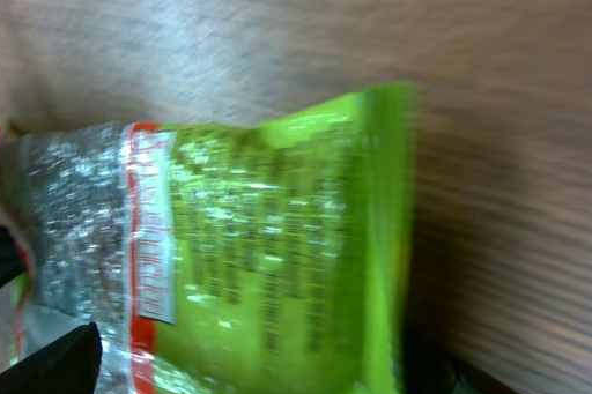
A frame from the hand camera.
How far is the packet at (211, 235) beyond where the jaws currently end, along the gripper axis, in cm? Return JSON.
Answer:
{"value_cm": 0.6}
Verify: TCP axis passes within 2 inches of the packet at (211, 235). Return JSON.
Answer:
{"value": true}
